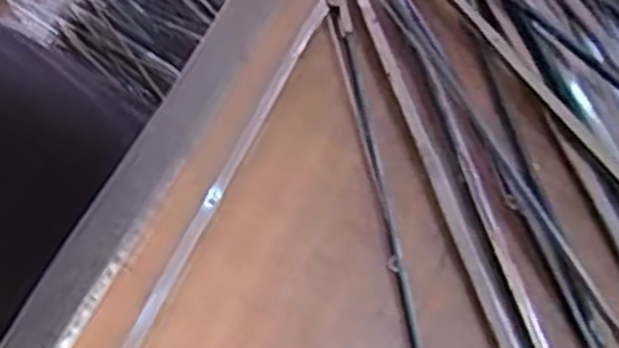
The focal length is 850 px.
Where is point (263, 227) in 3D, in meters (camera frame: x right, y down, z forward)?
(-0.014, 0.016, 0.257)

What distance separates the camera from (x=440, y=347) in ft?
0.807

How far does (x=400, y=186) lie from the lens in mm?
269

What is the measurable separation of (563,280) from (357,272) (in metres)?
0.058

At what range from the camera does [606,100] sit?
0.944 ft

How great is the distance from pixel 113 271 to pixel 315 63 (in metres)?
0.098

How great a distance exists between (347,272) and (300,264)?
0.044 ft

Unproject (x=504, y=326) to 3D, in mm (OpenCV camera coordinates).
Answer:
(53, 43, 249)

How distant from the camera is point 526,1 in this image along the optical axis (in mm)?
302

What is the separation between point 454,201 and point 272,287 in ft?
0.203

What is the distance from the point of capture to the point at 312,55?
28.8 centimetres

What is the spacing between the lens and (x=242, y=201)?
260 millimetres

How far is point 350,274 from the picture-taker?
0.253 m

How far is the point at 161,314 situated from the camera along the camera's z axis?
0.236 metres

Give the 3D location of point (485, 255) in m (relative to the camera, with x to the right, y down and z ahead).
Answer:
(0.050, 0.024, 0.257)

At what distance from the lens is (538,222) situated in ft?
0.880

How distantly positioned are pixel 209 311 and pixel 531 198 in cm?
10.4
